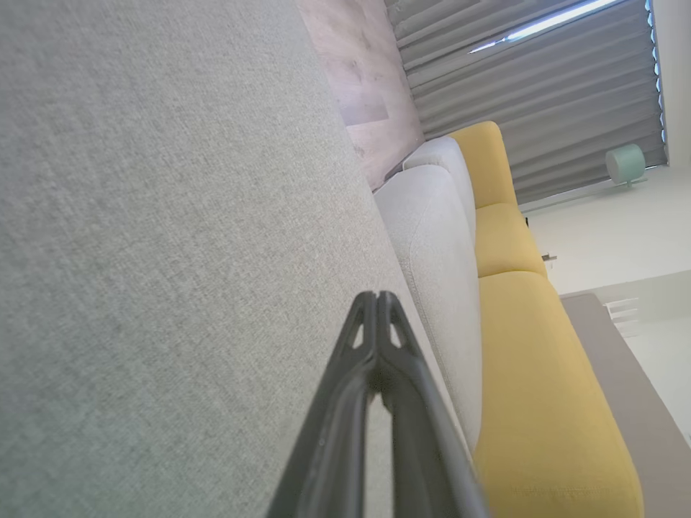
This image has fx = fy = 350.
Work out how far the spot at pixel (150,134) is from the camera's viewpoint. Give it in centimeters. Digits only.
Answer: 15.8
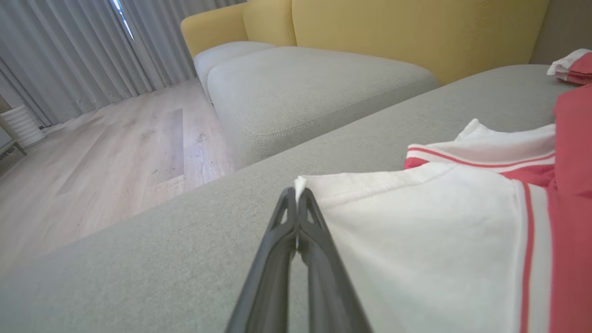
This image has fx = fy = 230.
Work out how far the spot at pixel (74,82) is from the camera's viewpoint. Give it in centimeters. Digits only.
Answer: 253.5
